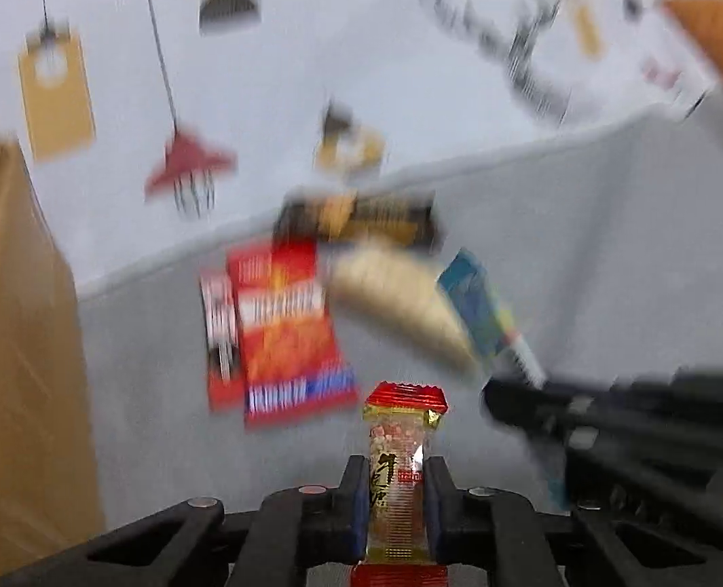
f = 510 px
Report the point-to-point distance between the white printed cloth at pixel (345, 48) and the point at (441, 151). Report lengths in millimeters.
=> 136 millimeters
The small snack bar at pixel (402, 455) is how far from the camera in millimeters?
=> 143 millimeters
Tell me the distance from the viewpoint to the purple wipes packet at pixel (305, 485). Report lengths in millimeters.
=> not in the image
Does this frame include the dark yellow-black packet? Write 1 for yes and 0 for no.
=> 1
